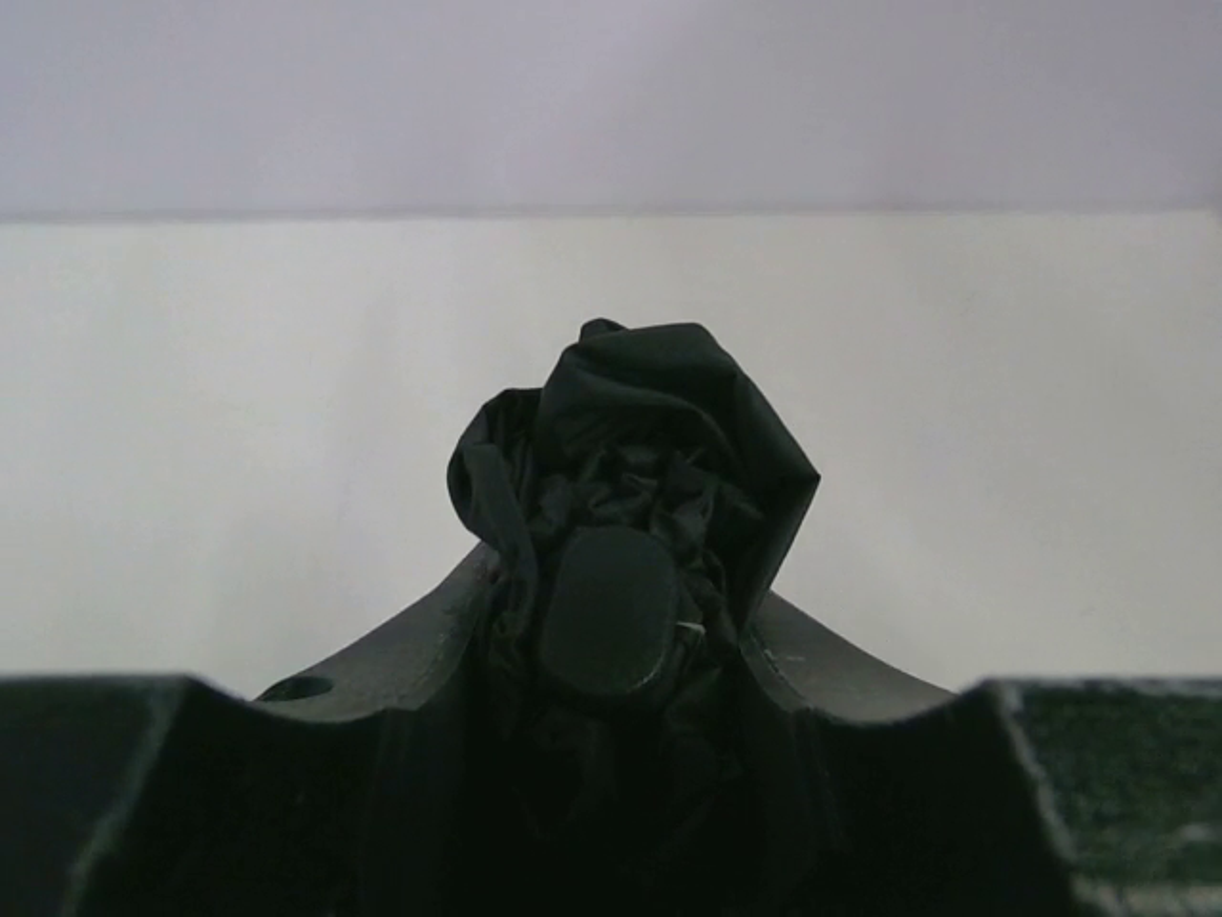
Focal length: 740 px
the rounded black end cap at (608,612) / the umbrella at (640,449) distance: 1 inch.
